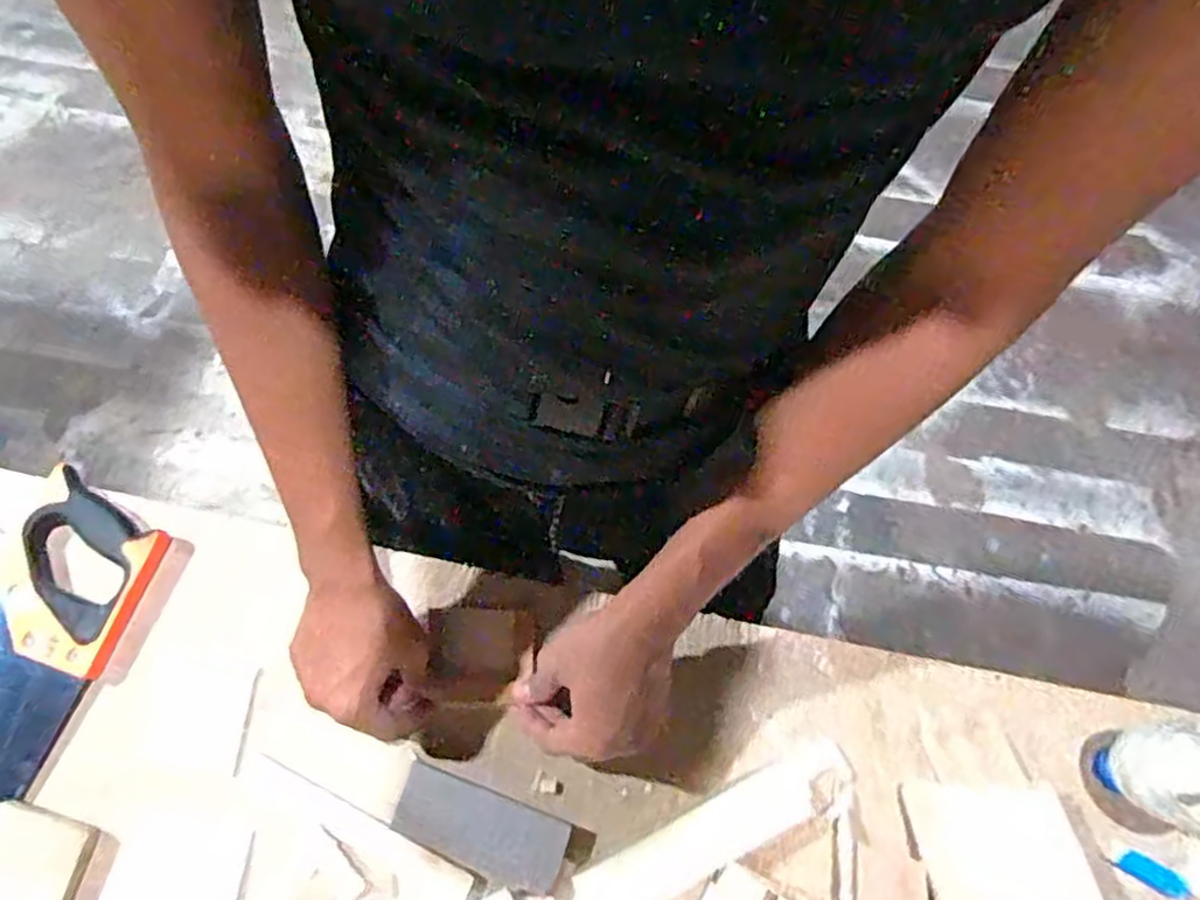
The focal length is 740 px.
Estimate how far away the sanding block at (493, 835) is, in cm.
52.7
